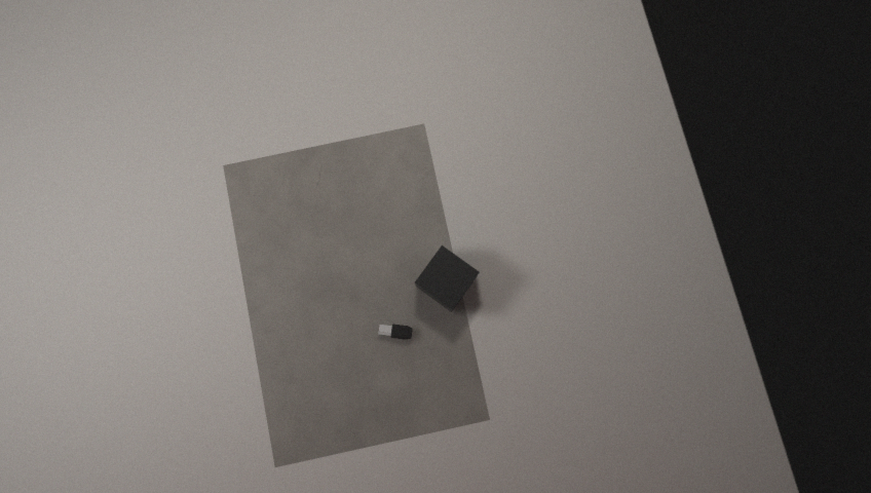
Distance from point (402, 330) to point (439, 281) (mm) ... 80
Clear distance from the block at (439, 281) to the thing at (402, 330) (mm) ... 43
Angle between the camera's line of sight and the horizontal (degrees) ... 81
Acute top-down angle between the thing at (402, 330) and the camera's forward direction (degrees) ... 82
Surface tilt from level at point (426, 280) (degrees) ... 0
